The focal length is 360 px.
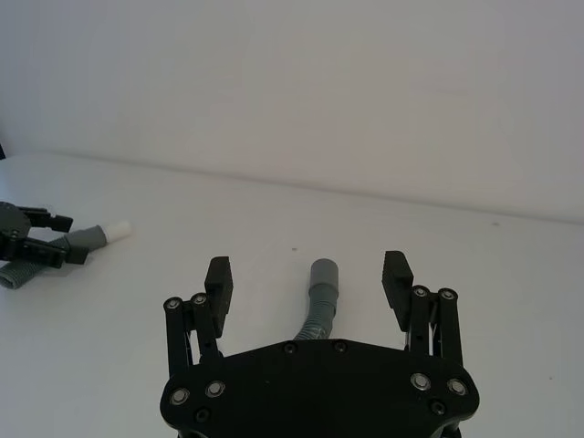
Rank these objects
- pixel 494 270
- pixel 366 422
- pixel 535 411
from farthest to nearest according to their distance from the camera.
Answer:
pixel 494 270 > pixel 535 411 > pixel 366 422

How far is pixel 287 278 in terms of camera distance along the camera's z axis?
34.5 cm

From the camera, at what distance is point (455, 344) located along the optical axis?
128 mm

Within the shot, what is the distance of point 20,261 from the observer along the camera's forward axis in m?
0.347

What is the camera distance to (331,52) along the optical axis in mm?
402

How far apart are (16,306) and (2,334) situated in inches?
1.29

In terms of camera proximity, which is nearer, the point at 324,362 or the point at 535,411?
the point at 324,362

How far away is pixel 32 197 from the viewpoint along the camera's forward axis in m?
0.499

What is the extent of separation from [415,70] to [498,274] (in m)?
0.225

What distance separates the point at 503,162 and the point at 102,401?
1.449 ft

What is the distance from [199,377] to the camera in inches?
4.23

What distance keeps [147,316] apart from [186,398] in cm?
23.2

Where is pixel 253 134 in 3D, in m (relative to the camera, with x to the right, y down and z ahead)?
(-0.056, -0.116, 0.495)

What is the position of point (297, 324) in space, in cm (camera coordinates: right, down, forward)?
(0.3, 8.7, 29.6)

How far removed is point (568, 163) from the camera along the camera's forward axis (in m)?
0.379

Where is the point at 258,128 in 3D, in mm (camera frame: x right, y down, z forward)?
(-48, -123, 487)

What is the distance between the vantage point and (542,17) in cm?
32.7

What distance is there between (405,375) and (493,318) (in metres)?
0.219

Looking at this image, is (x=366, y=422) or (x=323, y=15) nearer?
(x=366, y=422)

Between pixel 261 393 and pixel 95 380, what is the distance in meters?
0.216

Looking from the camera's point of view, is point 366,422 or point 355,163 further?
point 355,163

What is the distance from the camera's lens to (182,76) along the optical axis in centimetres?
48.4

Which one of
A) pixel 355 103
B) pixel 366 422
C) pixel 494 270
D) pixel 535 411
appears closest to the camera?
pixel 366 422
